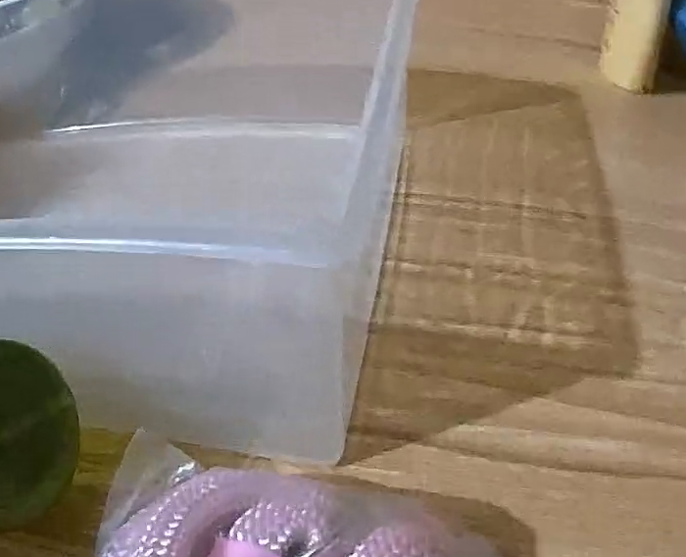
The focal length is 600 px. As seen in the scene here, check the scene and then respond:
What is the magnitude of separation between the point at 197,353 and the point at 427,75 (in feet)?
0.688

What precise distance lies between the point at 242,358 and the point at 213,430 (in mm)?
34

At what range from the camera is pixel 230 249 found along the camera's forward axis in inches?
3.28

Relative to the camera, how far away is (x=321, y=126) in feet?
0.785

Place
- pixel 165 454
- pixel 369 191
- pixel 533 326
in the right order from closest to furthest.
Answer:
pixel 369 191
pixel 165 454
pixel 533 326

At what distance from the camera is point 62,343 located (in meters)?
0.117

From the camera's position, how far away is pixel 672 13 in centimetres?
23.5

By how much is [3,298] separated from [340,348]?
66 mm

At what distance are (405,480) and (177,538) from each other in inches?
2.34

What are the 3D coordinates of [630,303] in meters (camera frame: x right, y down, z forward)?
(0.087, 0.003, 0.170)

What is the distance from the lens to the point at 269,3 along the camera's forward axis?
0.679 ft

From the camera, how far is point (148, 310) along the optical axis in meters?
0.102

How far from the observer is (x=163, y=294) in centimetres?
9.7

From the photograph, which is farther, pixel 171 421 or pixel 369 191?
pixel 171 421

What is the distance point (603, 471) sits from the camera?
0.432 ft

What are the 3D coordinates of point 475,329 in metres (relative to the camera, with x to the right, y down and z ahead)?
(0.036, 0.013, 0.164)

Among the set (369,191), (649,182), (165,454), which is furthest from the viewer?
(649,182)

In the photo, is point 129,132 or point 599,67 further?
point 599,67

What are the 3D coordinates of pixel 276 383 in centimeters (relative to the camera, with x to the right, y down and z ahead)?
(-1.3, 2.0, 11.4)

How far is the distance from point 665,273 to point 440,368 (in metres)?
0.088

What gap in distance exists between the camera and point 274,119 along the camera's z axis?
0.799 ft

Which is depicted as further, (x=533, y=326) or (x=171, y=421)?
(x=533, y=326)
